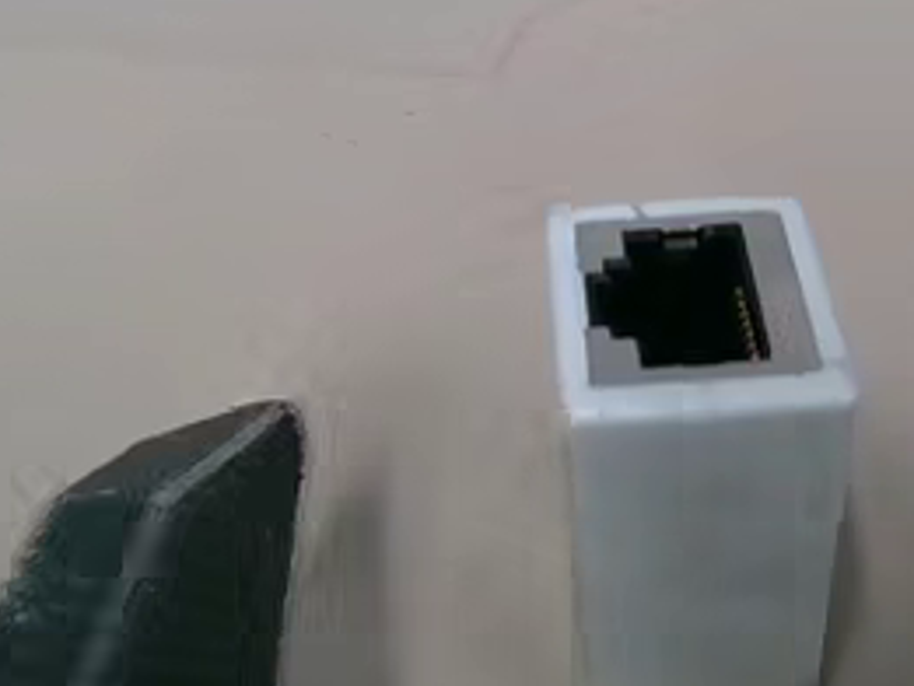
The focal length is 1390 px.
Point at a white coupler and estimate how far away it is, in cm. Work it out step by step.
Pixel: (702, 460)
Opposite edges: (568, 482), (848, 466)
Span in the image = sqrt((848 - 568)^2 + (482 - 466)^2) = 280 px
Physical span: about 1.6 cm
Distance from the camera = focal length * physical span / span in the image = 1390 * 1.6 / 280 = 7.9 cm
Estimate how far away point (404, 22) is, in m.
0.179
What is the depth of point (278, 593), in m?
0.102
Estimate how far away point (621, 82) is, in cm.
16.6
